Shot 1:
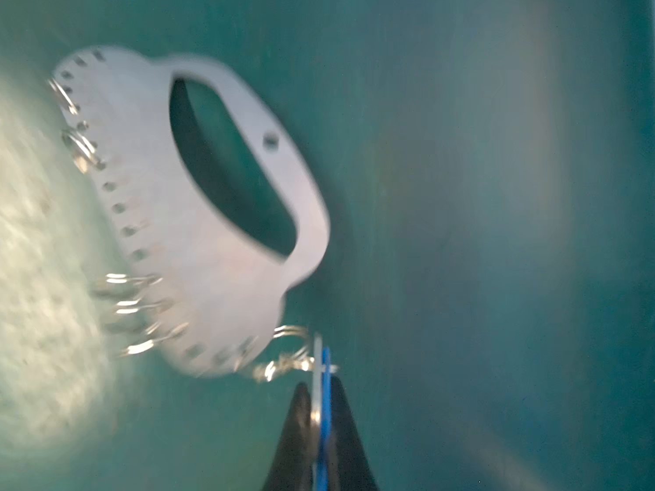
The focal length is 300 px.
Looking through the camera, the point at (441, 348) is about 23 cm away.
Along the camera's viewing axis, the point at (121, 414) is 15 cm out.
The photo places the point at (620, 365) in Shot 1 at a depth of 32 cm.
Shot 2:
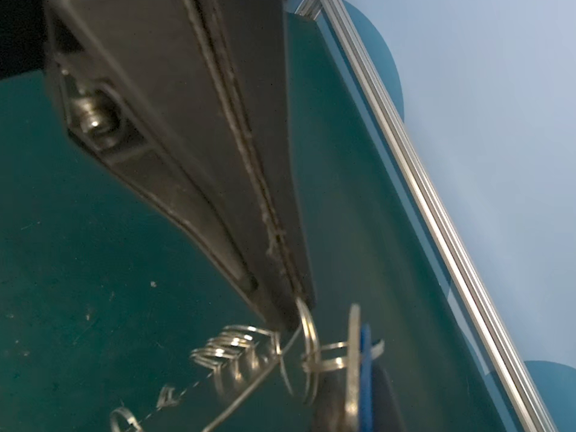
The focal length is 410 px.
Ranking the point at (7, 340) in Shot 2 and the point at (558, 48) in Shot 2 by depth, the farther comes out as the point at (558, 48) in Shot 2.
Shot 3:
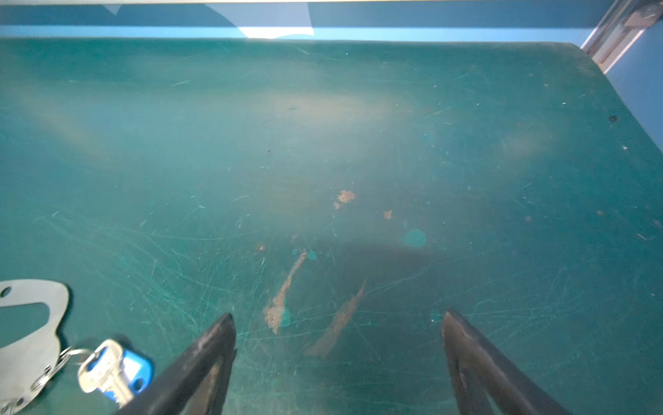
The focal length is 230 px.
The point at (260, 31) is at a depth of 38 cm.
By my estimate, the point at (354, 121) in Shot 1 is 19 cm from the camera.
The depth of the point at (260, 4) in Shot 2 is 8 cm.
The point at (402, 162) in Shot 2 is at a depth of 67 cm.
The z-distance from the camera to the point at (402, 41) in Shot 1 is 19 cm.
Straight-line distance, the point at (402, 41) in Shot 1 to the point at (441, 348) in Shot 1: 21 cm.
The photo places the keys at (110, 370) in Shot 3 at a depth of 16 cm.
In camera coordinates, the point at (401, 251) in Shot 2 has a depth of 68 cm.
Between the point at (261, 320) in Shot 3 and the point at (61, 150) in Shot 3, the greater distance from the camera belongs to the point at (61, 150) in Shot 3.
